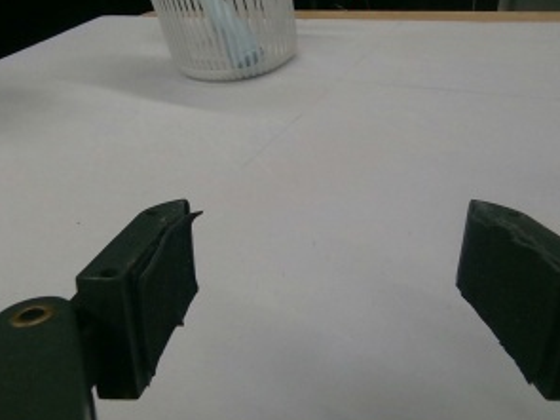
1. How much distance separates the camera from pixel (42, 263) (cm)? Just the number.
22.4
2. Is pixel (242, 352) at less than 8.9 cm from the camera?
No.
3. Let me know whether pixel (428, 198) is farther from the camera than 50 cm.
No.
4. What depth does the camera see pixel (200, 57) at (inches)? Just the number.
14.4
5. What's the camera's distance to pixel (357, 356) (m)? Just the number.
0.151
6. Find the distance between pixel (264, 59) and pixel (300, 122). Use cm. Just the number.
10.4
